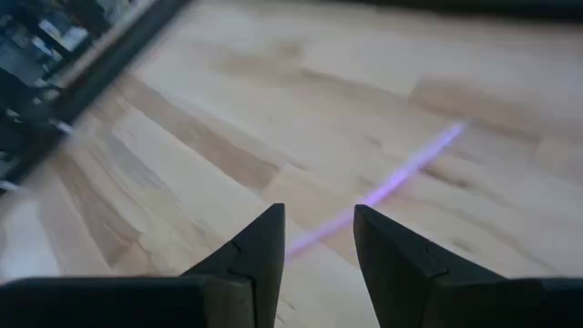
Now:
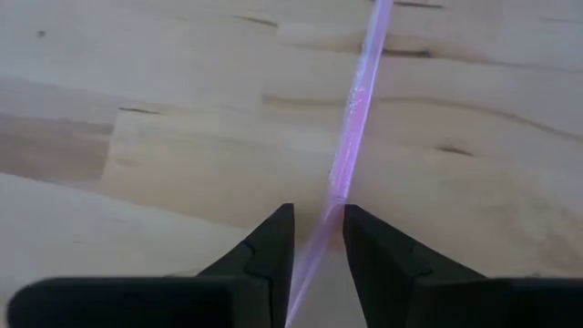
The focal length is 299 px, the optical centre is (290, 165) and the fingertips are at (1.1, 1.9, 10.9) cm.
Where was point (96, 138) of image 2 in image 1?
[271, 171]
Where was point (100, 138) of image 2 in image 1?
[271, 171]
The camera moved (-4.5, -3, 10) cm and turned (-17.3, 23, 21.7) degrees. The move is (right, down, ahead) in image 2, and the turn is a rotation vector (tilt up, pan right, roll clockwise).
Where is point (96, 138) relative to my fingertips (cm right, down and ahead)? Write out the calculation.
Match in image 1: (271, 171)
Lens distortion: small
Corrected for the turn = (271, 171) rotated by (17.3, -23, -21.7) degrees = (124, 108)
Shift in y = 108 - 138 = -30 px
Pixels from centre = 108 - 165 = -57 px
Depth = (focal length · move down - pixels from centre · move ahead) / shift = (299 · (-3) - (-57) · 10) / (-30) = (-897 - (-570)) / (-30) = -327 / (-30) = 10.9 cm
Right of the camera = (x - centre x) · depth / focal length = (96 - 290) · 10.9 / 299 = -7.1 cm
Down from the camera = (y - centre y) · depth / focal length = (138 - 165) · 10.9 / 299 = -1.0 cm
From the fingertips = (right, down, depth) - fingertips = (-7.1, -1.0, 10.9) - (1.1, 1.9, 10.9) = (-8.2, -2.9, 0.0) cm
Would the fingertips close on that exact spot? no
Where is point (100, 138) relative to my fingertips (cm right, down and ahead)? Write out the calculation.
Match in image 1: (271, 171)
Lens distortion: small
Corrected for the turn = (271, 171) rotated by (17.3, -23, -21.7) degrees = (124, 108)
Shift in y = 108 - 138 = -30 px
Pixels from centre = 108 - 165 = -57 px
Depth = (focal length · move down - pixels from centre · move ahead) / shift = (299 · (-3) - (-57) · 10) / (-30) = (-897 - (-570)) / (-30) = -327 / (-30) = 10.9 cm
Right of the camera = (x - centre x) · depth / focal length = (100 - 290) · 10.9 / 299 = -6.9 cm
Down from the camera = (y - centre y) · depth / focal length = (138 - 165) · 10.9 / 299 = -1.0 cm
From the fingertips = (right, down, depth) - fingertips = (-6.9, -1.0, 10.9) - (1.1, 1.9, 10.9) = (-8.0, -2.9, 0.0) cm
Would the fingertips close on that exact spot? no
